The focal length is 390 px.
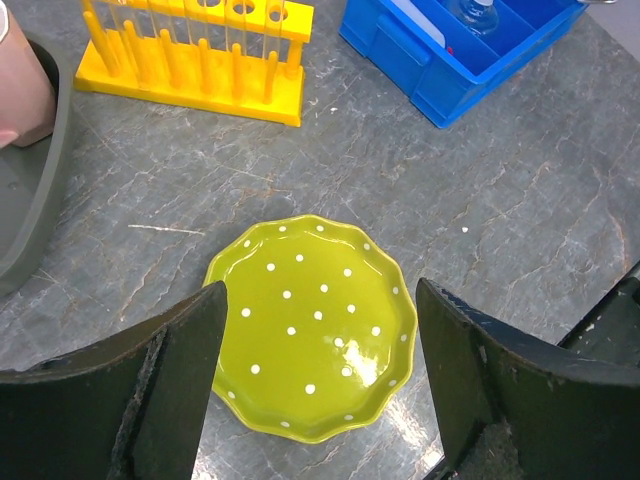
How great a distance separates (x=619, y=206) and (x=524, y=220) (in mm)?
146

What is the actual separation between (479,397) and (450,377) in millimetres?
20

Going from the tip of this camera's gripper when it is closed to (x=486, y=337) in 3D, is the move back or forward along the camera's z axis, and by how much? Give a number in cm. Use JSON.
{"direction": "back", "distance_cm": 6.1}

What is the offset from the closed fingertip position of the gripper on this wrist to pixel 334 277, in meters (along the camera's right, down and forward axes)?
(0.010, 0.016, 0.223)

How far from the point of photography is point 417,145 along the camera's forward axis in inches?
18.17

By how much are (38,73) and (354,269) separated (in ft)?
1.057

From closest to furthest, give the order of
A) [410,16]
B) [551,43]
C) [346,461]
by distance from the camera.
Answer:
[346,461], [410,16], [551,43]

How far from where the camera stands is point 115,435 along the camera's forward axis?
2.75 inches

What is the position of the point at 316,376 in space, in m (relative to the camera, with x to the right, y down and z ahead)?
(-0.008, 0.116, 0.336)

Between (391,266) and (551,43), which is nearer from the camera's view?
(391,266)

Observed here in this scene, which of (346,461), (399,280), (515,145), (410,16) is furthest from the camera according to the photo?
(515,145)

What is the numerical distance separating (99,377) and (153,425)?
0.085ft

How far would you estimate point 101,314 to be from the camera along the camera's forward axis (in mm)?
331

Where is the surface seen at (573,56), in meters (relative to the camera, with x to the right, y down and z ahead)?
(0.372, -0.278, 0.582)

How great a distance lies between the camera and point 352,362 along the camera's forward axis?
0.346m

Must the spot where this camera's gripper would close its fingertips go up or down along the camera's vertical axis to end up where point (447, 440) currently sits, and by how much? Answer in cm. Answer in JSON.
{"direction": "down", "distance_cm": 3.9}

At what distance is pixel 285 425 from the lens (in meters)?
0.309

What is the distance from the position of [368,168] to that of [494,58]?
20.3 centimetres

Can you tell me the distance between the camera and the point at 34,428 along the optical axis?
5.3cm

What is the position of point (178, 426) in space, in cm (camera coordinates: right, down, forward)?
(-3.8, 4.7, 9.9)

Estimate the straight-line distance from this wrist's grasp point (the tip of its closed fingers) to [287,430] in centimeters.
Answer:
20.4

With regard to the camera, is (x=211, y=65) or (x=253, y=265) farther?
(x=211, y=65)

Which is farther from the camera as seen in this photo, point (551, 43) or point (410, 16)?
point (551, 43)

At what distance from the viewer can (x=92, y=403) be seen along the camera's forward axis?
6.3cm

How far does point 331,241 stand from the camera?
1.258 feet

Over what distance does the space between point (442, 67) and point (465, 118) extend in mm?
97

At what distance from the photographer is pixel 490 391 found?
0.083 metres
